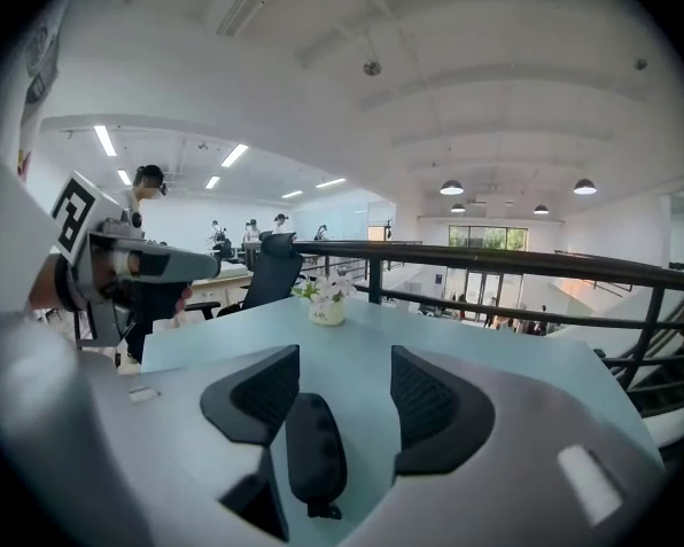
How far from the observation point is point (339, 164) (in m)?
2.954

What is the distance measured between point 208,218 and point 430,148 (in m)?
7.091

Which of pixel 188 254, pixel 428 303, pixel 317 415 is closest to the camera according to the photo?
pixel 188 254

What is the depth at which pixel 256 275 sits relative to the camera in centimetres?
118.3

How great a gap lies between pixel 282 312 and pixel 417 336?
1.642 ft

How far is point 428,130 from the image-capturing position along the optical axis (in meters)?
3.085

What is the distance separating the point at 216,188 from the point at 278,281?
6034mm

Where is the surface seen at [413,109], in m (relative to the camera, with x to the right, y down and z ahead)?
(1.479, -3.360, 2.524)

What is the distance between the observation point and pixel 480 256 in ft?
1.771

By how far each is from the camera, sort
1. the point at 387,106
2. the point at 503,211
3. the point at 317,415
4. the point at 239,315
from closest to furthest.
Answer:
the point at 317,415
the point at 239,315
the point at 387,106
the point at 503,211

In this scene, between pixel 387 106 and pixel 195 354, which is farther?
pixel 387 106

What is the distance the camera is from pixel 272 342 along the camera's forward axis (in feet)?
1.533

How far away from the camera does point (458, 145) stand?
3.222 m

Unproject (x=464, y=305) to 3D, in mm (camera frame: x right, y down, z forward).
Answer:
(514, 142, 638)

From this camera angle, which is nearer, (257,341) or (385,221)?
(257,341)

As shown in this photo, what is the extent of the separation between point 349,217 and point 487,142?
4660 millimetres

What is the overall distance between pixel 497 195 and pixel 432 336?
275.47 inches

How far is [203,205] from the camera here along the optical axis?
4.560m

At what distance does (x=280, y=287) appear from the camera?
1.024m

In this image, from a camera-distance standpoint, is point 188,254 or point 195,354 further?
point 195,354

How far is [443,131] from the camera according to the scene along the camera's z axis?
2951 mm

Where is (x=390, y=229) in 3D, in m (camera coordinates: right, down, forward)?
(1.625, -1.447, 5.511)

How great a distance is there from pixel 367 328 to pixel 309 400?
1.152ft
